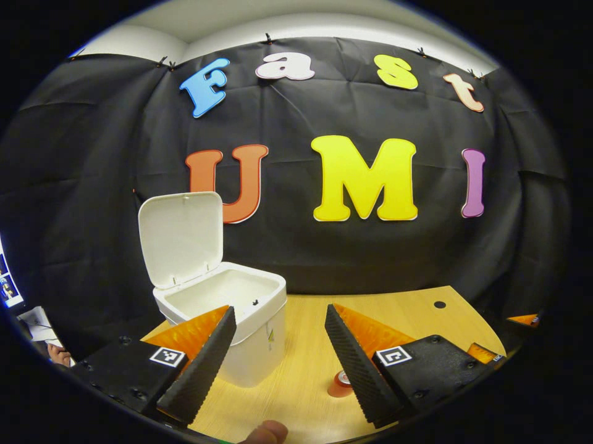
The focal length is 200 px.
Between the surface at (145, 259) and the surface at (361, 106), the one lying at greater depth is the surface at (361, 106).
Between the surface at (167, 159) and the surface at (155, 206), the one lying at greater depth is the surface at (167, 159).
Between the surface at (359, 303) and the surface at (252, 272), the one lying at greater depth is the surface at (359, 303).
The surface at (155, 206) and the surface at (167, 159) sit about 527 mm from each other.
